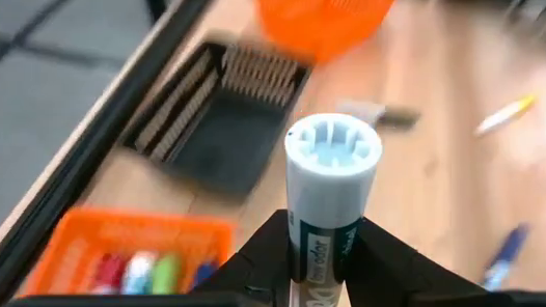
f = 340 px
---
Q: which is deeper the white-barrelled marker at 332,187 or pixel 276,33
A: pixel 276,33
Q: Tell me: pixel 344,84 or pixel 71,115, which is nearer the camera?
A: pixel 344,84
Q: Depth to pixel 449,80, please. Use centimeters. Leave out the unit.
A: 38.8
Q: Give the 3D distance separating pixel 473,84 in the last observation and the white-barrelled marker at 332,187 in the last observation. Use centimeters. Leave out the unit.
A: 40.0
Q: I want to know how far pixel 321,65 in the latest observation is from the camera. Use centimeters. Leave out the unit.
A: 39.4
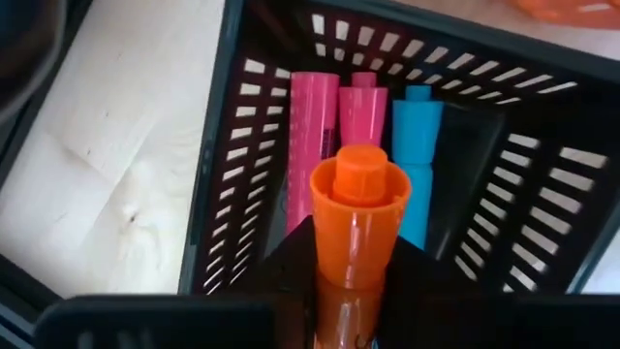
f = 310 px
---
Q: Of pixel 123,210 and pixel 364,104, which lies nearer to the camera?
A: pixel 364,104
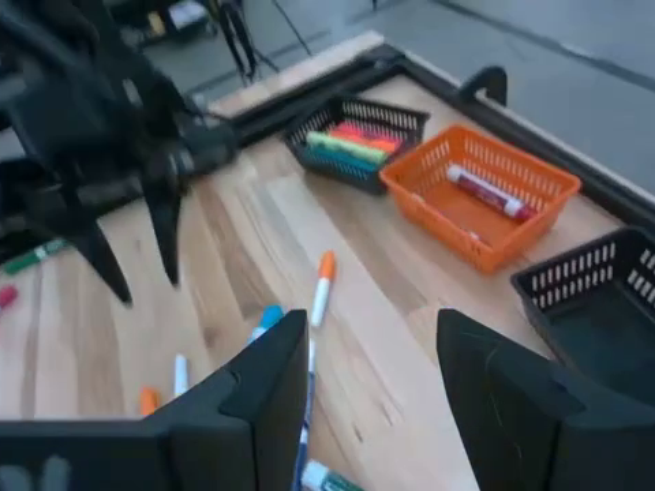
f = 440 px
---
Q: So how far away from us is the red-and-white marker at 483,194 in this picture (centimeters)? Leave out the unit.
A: 45.6
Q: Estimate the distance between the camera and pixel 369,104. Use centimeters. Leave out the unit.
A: 55.9
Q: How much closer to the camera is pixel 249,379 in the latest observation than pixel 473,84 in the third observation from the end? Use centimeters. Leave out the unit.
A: 31.5
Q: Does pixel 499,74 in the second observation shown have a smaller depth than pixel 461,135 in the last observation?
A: yes
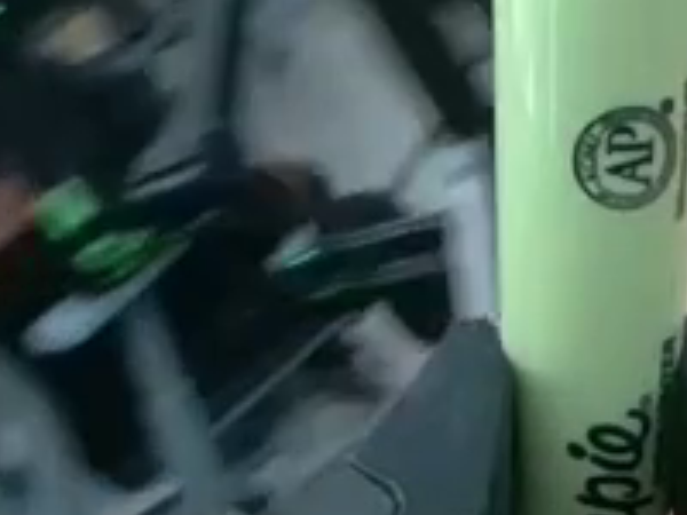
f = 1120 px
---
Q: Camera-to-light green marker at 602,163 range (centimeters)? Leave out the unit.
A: 8.9
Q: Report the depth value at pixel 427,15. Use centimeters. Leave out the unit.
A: 62.1
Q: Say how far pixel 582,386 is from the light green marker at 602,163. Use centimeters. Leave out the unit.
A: 1.9
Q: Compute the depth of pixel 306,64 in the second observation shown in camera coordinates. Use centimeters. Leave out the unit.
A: 12.3
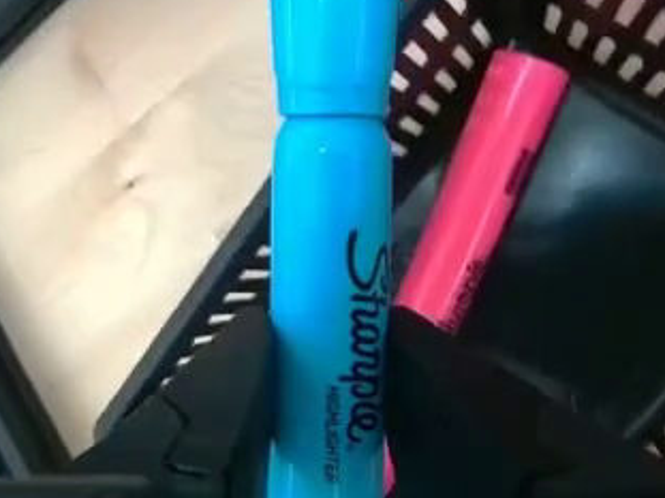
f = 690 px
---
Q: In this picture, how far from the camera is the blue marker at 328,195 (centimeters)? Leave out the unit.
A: 9.0
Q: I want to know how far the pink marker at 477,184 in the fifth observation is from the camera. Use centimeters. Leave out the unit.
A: 17.0
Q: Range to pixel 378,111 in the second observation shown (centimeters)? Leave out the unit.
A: 10.8
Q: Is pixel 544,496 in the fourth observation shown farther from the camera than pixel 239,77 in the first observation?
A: no
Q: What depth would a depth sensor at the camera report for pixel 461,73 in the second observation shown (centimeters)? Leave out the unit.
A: 10.2
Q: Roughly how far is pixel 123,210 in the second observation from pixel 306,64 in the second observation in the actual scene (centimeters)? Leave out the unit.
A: 12.0
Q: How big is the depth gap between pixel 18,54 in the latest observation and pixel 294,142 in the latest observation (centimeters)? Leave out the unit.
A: 14.0
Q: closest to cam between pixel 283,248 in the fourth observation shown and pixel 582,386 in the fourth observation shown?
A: pixel 582,386 in the fourth observation shown
